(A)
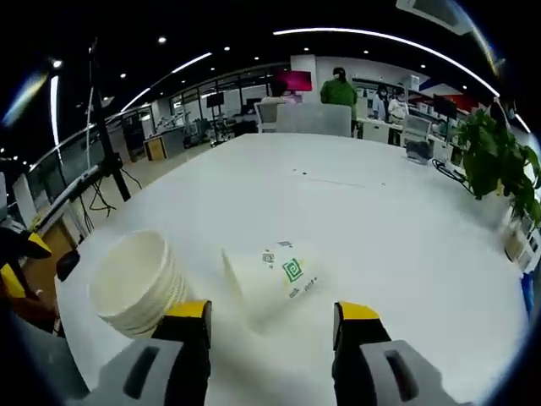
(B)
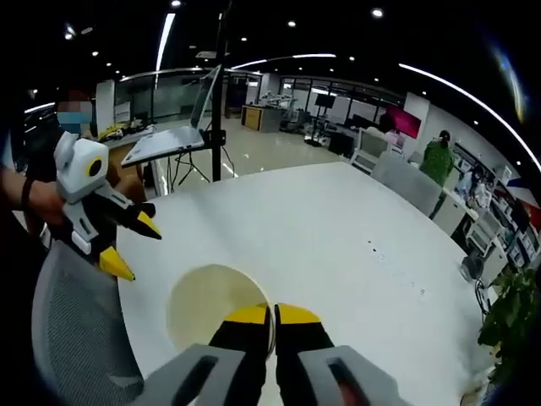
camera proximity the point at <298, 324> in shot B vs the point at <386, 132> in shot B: the point at <298, 324> in shot B
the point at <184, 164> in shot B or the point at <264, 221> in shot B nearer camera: the point at <264, 221> in shot B
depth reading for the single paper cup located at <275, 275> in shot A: 13.9 cm
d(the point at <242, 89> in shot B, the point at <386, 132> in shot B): 493.0 cm
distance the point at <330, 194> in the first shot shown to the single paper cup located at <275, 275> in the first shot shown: 25.8 cm
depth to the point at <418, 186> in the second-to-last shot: 36.5 cm
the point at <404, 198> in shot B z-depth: 79.5 cm
